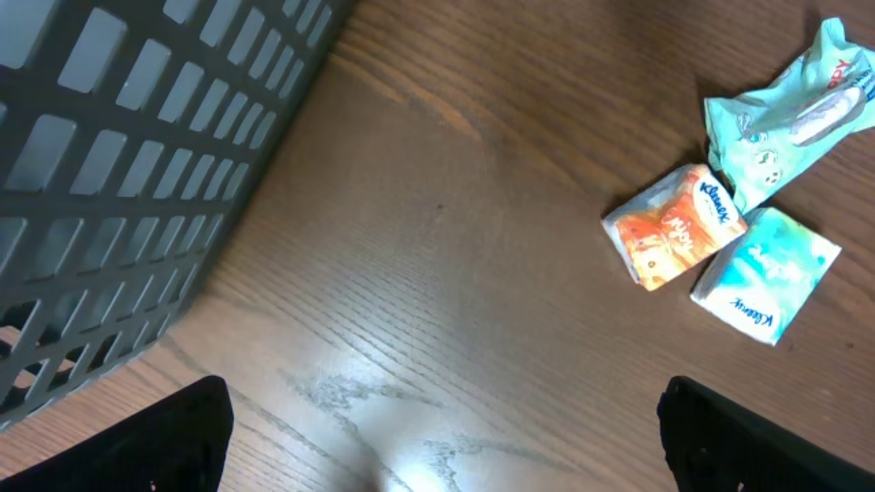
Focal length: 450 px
### How much left-right adjustment before the fingers are lined up with the teal Kleenex pack located at (x=763, y=274) in mm?
200mm right

### How far must I push the gripper forward so the fingertips line up with the teal Kleenex pack located at (x=763, y=274) in mm?
167mm

### Are my fingertips within 600mm of the orange packet?
yes

